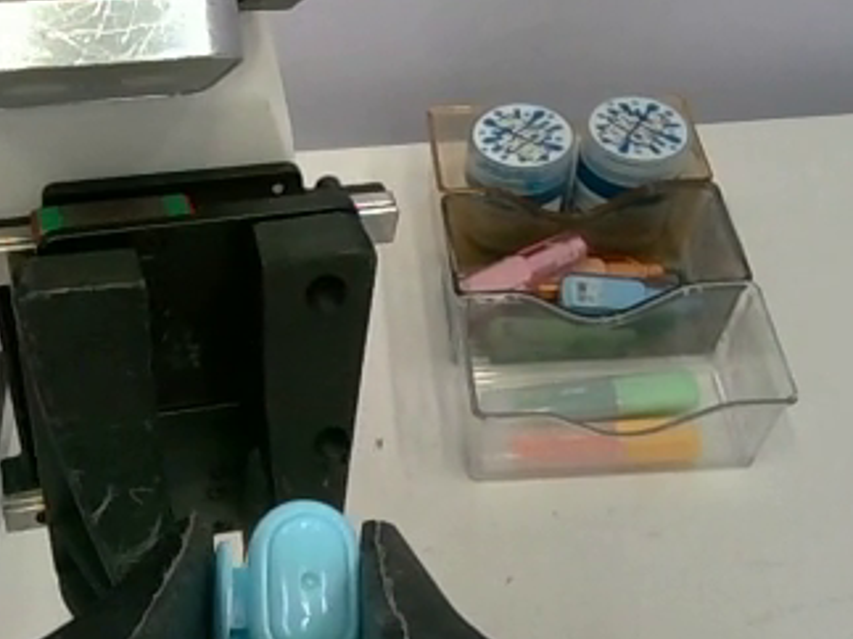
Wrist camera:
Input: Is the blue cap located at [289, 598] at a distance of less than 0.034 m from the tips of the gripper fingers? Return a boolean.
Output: true
